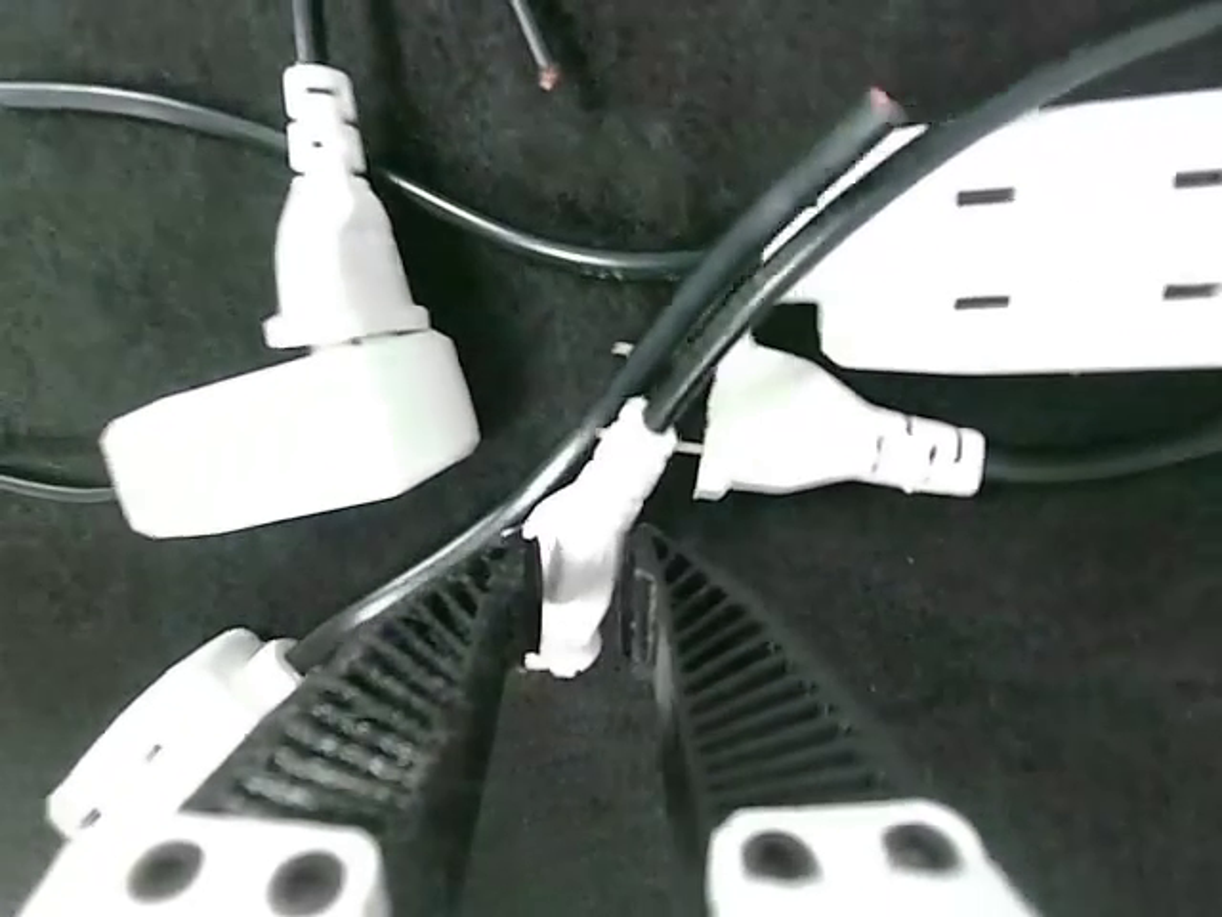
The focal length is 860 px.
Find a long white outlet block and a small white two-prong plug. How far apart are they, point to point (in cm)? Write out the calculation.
Long white outlet block: at (1072, 218), depth ≈ 9.5 cm
Small white two-prong plug: at (613, 469), depth ≈ 12.2 cm
Difference across the image ≈ 5.7 cm
Depth difference = 12.2 - 9.5 = 2.7 cm
Total distance = √(difference across the image² + depth difference²) = √(5.7² + 2.7²) = 6.3 cm
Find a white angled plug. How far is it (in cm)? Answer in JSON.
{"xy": [287, 444], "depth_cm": 12.4}
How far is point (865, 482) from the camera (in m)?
0.13
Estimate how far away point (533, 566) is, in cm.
12.5
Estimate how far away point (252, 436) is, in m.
0.13
